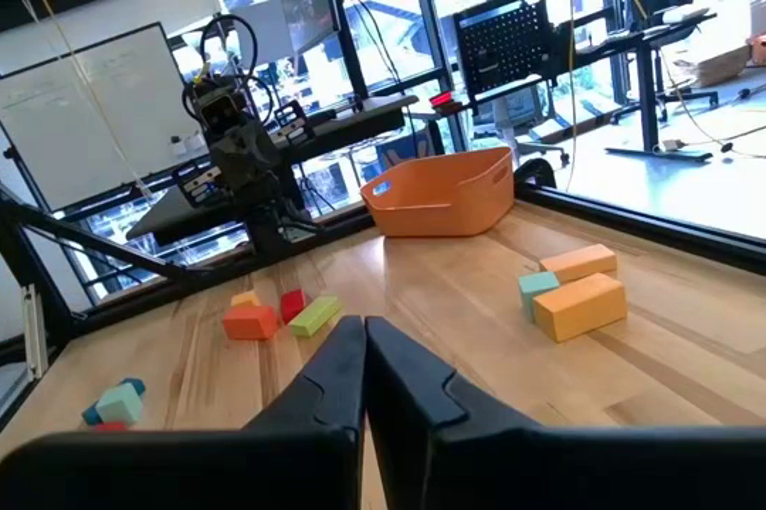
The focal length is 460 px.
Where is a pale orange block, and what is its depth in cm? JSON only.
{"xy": [580, 306], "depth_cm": 35.2}
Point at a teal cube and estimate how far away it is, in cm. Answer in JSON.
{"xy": [118, 405], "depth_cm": 44.3}
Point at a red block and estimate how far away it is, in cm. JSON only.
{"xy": [294, 299], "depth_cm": 56.6}
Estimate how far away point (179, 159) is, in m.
3.172
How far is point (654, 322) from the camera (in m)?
0.346
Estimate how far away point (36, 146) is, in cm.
300.7
